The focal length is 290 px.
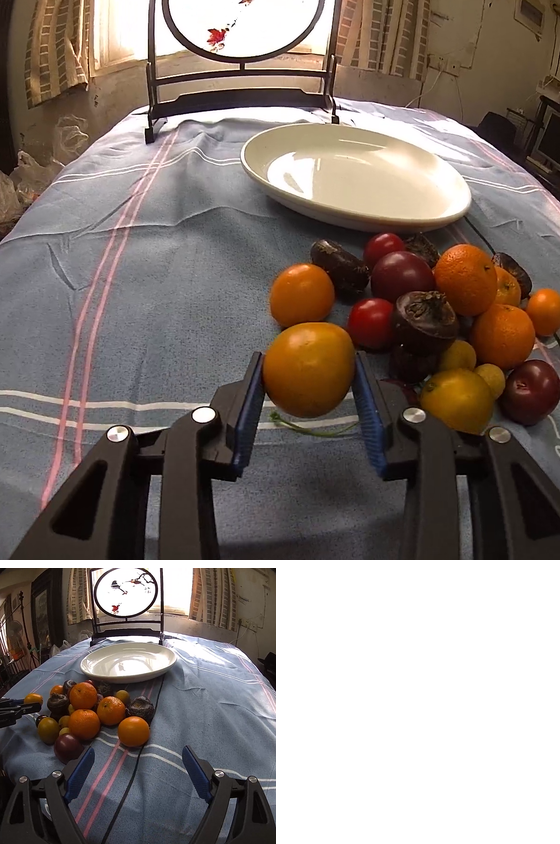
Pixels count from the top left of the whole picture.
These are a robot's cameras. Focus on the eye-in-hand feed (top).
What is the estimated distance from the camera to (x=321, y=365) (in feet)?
0.315

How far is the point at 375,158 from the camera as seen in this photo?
1.181 feet

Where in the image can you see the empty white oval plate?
(406, 218)

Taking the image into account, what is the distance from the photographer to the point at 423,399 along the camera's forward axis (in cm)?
11.6

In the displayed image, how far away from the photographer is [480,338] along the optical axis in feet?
0.456

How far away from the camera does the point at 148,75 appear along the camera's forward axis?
0.387m

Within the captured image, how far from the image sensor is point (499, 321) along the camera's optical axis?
13.2cm

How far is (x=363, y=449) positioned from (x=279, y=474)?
0.137 feet

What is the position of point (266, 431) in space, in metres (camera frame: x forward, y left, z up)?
(0.125, 0.008, -0.071)

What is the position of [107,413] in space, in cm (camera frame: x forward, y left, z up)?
(12.5, 9.5, -7.0)

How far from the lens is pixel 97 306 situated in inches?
6.98

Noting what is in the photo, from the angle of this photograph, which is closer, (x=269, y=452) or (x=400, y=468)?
(x=400, y=468)

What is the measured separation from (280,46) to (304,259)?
47.6 centimetres

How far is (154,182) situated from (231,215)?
0.141 meters

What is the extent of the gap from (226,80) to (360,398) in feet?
4.184

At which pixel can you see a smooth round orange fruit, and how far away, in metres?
(307, 369), 0.095 metres

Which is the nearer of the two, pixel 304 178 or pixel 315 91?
pixel 304 178

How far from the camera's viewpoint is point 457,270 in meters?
0.141

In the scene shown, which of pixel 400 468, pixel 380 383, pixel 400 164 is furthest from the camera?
pixel 400 164
